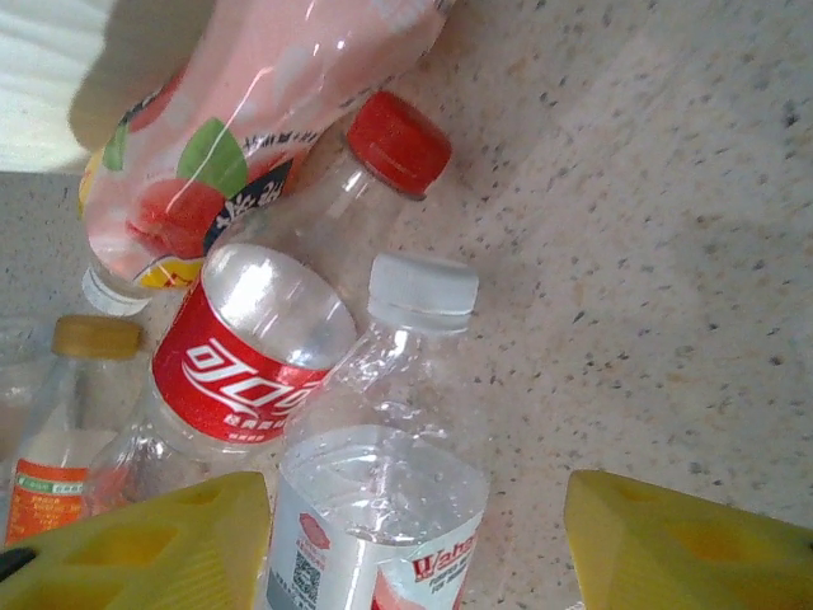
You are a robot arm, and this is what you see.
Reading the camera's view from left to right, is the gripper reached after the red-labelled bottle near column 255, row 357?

yes

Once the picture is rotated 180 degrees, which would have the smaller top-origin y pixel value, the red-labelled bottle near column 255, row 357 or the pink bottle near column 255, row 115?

the red-labelled bottle

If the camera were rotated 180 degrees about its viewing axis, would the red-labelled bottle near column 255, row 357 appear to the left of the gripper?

no

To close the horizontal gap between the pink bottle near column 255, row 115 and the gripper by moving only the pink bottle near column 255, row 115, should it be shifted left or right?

right

